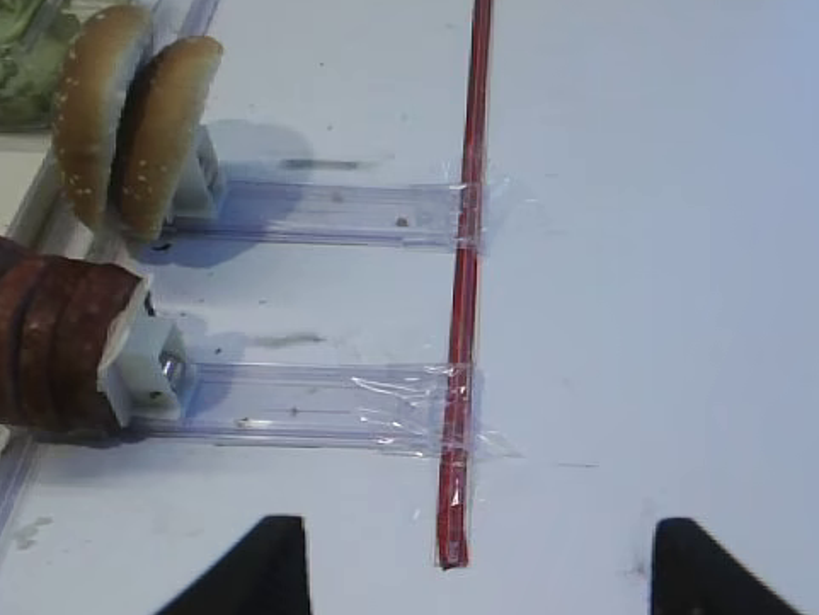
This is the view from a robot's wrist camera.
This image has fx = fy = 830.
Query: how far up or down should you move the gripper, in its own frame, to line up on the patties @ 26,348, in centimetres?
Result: 2.9 centimeters down
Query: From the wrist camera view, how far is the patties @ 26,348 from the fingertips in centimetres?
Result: 22.7 centimeters
